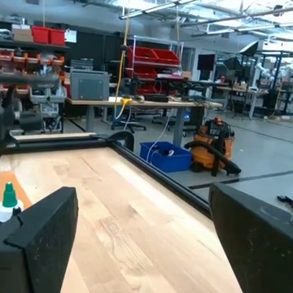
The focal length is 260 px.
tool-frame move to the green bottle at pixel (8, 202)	Left: 0.13 metres, then down: 0.10 metres, then forward: 0.15 metres
